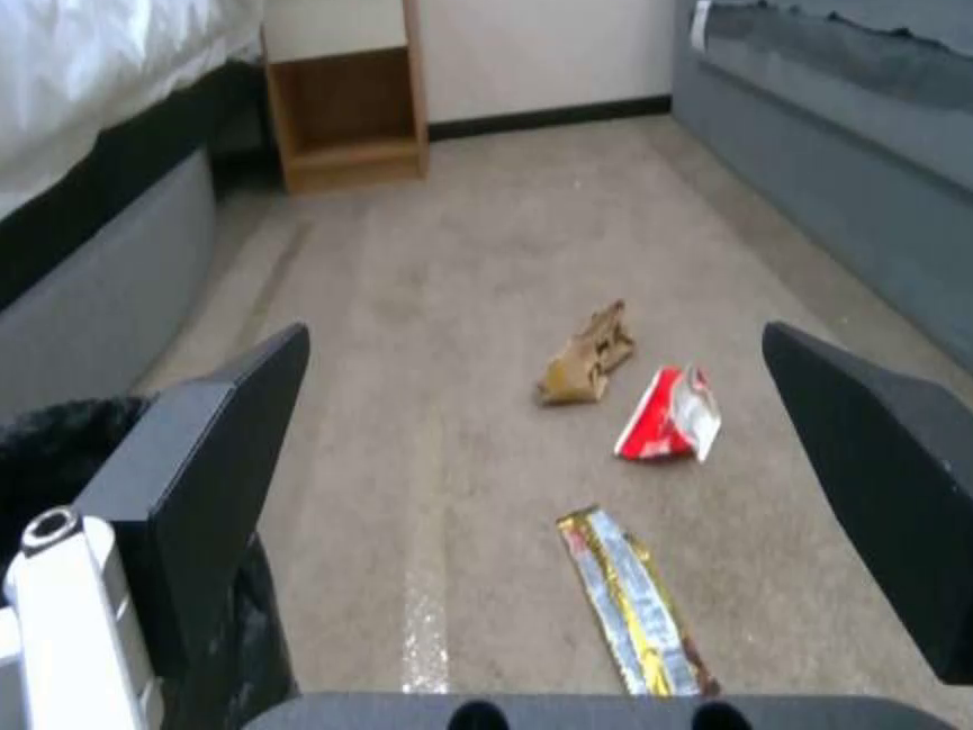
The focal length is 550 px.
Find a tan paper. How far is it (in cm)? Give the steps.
Location: (587, 356)
Edge pixels: (553, 405), (624, 324)
Apparent size = sqrt((624 - 553)**2 + (405 - 324)**2) = 108 px
Actual size ~ 16.1 cm
Distance = focal length * actual size / apparent size = 550 * 16.1 / 108 = 82.0 cm
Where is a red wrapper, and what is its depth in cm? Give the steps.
Location: (672, 416)
Edge pixels: (658, 459), (698, 369)
Apparent size = sqrt((698 - 658)**2 + (459 - 369)**2) = 98 px
Actual size ~ 12.1 cm
Distance = focal length * actual size / apparent size = 550 * 12.1 / 98 = 67.9 cm
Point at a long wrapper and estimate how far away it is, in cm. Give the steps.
Location: (632, 601)
Edge pixels: (598, 619), (663, 591)
Apparent size = sqrt((663 - 598)**2 + (619 - 591)**2) = 71 px
Actual size ~ 6.7 cm
Distance = focal length * actual size / apparent size = 550 * 6.7 / 71 = 51.9 cm
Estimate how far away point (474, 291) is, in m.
1.050
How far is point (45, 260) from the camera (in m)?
0.737
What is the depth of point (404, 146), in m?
1.579
